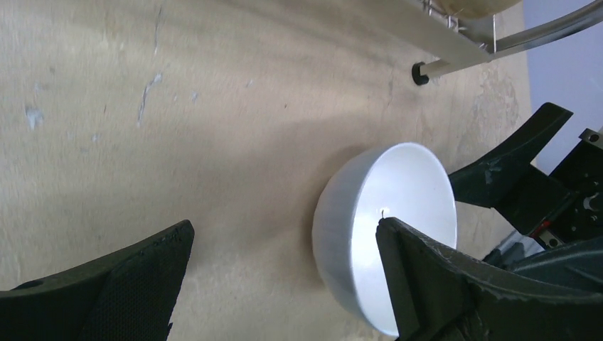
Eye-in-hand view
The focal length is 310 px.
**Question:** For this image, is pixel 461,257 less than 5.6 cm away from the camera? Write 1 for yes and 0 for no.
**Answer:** 0

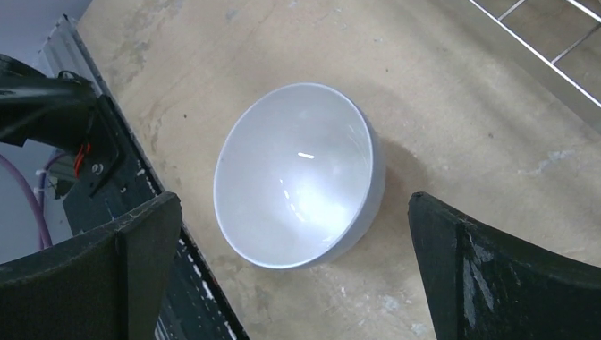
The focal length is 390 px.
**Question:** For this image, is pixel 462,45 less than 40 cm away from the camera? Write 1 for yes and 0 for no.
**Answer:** 1

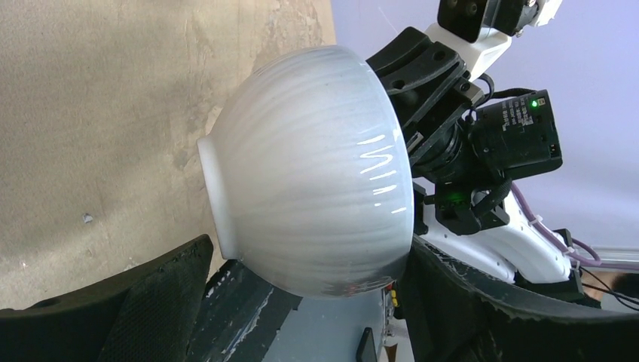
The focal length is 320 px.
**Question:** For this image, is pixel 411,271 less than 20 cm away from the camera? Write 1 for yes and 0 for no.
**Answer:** 1

